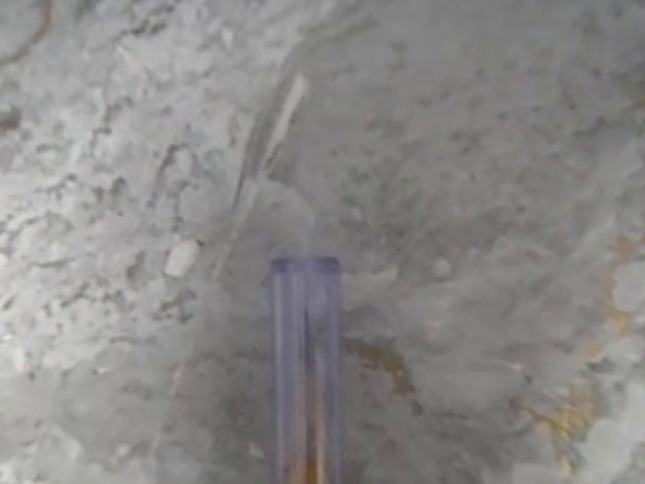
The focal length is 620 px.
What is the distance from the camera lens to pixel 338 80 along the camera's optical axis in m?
0.09

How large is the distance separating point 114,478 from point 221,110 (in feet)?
0.19

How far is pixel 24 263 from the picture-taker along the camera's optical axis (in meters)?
0.10

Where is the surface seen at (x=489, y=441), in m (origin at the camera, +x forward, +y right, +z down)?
(0.092, 0.026, 0.029)

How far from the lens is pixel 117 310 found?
96 mm

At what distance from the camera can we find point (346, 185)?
0.307ft

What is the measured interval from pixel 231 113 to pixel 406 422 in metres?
0.05

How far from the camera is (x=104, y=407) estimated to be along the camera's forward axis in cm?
9.7

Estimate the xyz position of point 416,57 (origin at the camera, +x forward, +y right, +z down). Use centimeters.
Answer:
(9.3, 1.3, -2.4)

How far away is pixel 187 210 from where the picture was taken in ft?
0.31

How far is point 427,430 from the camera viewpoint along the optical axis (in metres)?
0.09

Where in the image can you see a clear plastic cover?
(308, 377)

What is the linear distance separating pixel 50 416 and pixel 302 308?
4.4cm

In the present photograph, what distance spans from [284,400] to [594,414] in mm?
47

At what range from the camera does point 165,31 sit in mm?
96
